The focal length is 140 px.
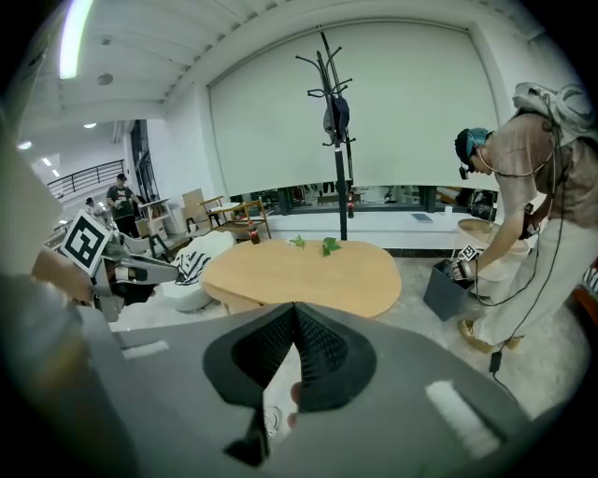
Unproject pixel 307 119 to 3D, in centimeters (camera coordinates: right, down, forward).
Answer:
(12.0, -108.8, 116.8)

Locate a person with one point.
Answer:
(532, 187)

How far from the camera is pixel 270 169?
5.022ft

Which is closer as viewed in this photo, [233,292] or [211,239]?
[233,292]

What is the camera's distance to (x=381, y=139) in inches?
39.53

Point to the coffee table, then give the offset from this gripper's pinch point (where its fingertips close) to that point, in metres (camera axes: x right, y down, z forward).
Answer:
(304, 271), offset (0.043, 0.114, 0.476)

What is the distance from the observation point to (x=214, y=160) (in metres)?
1.68

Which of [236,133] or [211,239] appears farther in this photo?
[236,133]

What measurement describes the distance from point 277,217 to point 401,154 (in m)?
1.49

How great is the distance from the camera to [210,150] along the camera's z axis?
5.293 feet

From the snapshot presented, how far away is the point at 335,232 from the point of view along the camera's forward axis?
52.57 inches

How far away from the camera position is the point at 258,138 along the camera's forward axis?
1426mm

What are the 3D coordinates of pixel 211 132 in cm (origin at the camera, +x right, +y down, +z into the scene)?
(-117.1, -138.9, 156.3)

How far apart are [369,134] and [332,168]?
18.37 inches

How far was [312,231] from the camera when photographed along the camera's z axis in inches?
56.01

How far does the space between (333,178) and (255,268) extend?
1118mm

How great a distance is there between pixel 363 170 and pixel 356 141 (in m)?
0.27

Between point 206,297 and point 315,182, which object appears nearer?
point 206,297

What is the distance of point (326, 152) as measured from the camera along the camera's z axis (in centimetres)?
124.4
